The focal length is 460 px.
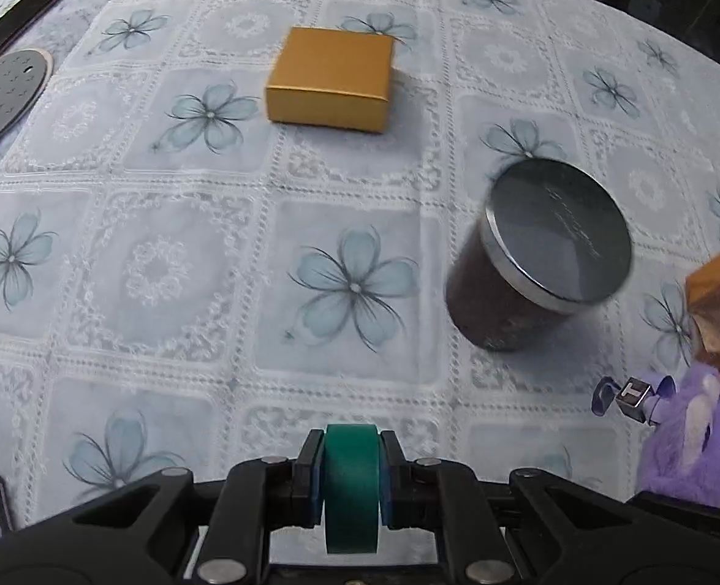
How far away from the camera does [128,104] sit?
1.054 feet

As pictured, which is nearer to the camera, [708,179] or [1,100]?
[1,100]

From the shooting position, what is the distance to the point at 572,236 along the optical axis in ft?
0.636

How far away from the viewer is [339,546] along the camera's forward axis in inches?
4.26

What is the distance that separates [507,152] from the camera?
33.4 centimetres

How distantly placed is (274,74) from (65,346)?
22.9 cm

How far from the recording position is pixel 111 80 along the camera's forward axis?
332mm

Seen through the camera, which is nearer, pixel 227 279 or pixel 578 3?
pixel 227 279

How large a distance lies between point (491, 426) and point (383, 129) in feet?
0.702

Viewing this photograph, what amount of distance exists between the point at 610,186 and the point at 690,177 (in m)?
0.130

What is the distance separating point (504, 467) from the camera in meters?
0.239

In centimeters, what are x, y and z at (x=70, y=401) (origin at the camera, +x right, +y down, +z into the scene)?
(-17.2, 6.1, 22.7)

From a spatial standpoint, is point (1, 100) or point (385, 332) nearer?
point (385, 332)

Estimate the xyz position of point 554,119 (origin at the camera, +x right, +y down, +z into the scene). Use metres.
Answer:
(0.171, -0.155, 0.359)

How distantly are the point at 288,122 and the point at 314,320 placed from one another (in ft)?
0.507

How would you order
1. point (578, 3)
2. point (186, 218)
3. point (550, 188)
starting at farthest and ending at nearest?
point (578, 3), point (186, 218), point (550, 188)

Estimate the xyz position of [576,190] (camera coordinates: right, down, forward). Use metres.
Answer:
(0.107, -0.052, 0.205)

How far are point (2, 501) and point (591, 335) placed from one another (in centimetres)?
39.2

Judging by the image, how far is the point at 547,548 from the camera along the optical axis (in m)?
0.062

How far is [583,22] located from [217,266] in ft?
1.727

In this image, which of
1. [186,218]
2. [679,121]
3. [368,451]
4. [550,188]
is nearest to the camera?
[368,451]

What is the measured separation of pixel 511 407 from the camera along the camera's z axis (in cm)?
25.3

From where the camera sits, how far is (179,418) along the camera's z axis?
23.2 centimetres
